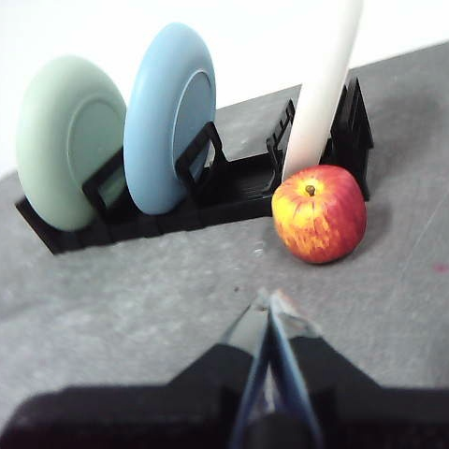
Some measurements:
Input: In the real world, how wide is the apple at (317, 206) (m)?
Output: 0.068 m
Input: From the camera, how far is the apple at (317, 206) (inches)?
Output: 11.6 in
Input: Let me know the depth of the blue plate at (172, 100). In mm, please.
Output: 371 mm
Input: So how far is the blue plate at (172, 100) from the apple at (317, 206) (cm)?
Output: 17.1 cm
